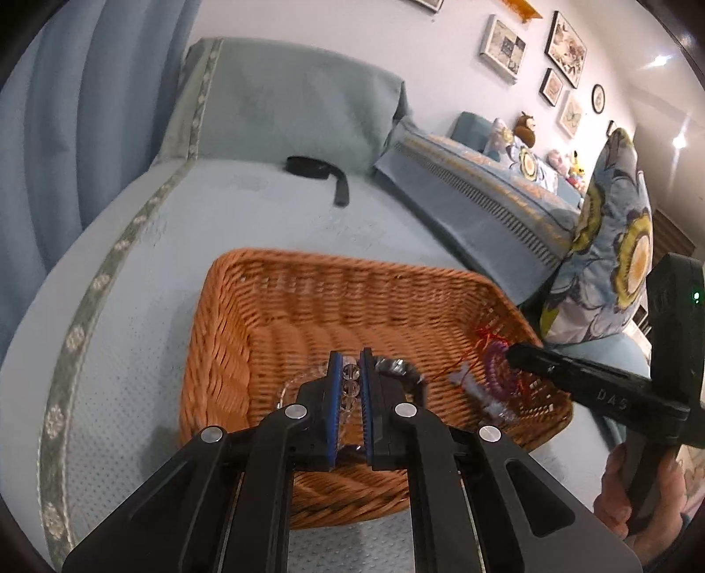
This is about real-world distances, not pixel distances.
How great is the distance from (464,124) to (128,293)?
1395mm

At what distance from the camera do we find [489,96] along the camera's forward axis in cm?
100.5

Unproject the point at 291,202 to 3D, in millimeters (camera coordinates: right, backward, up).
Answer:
(-121, -503, 175)

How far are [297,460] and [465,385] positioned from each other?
183 mm

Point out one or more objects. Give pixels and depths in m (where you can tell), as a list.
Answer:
- orange wicker basket (282, 304): 0.228 m
- folded patterned quilt (476, 194): 0.549 m
- floral pillow (613, 238)
- black strap (315, 170): 0.720 m
- clear bead bracelet (351, 381)

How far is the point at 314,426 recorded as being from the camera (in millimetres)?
76

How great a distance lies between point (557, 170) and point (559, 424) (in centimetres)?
198.9

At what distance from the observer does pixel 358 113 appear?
79.3 cm

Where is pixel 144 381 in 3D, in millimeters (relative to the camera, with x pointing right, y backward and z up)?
(-158, -153, -68)

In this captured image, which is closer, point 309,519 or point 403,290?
point 309,519

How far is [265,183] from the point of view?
576 mm

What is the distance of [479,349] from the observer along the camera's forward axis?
0.268m

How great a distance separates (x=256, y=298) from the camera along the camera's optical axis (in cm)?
21.7

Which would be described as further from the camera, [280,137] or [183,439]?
[280,137]

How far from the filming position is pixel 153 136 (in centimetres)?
59.8

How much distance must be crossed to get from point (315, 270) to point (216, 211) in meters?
0.289

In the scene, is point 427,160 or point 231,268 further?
point 427,160

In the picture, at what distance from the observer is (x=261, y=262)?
0.681 feet
